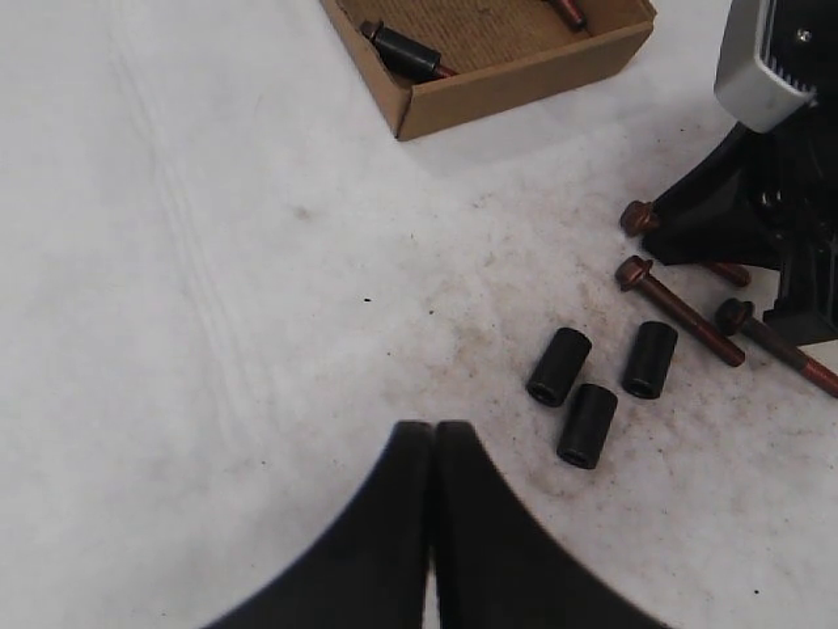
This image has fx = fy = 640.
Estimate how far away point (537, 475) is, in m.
0.283
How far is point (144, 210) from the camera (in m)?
0.299
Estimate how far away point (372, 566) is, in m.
0.071
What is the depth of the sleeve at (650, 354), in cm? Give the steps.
Physical span ≈ 3.7 cm
Endpoints: (637, 396), (661, 323)
Apparent span = √((661 - 637)² + (396 - 323)²) = 77 px
Distance from the camera = focal length · physical span / apparent span = 640 · 3.7 / 77 = 30.8 cm
